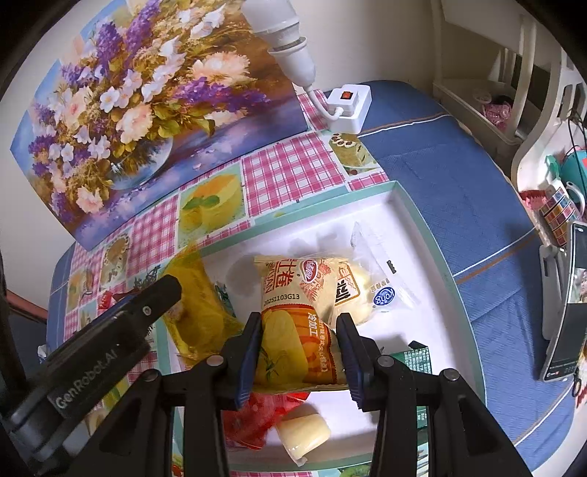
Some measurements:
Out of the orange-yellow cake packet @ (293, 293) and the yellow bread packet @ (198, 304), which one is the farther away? the yellow bread packet
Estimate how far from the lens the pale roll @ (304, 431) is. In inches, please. roughly 5.3 inches
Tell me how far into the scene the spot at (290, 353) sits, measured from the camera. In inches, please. roughly 3.7 inches
